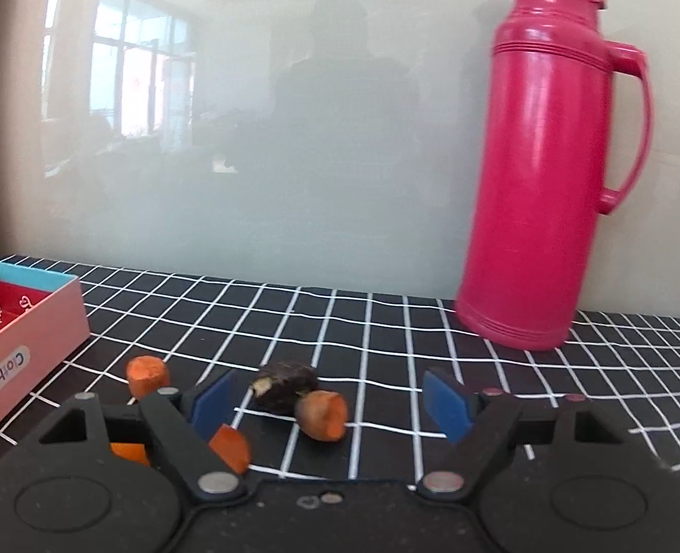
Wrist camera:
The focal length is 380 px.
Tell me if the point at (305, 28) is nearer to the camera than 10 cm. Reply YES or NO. NO
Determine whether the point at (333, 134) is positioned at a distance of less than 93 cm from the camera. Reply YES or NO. YES
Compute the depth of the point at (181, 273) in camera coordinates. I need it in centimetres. 47.6 cm
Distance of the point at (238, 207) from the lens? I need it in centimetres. 44.1 cm
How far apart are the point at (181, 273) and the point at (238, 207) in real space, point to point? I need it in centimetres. 12.4 cm
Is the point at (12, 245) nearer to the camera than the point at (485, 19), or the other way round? the point at (485, 19)
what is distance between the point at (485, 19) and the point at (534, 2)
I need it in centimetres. 9.4 cm
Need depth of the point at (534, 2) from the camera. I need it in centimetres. 25.2 cm
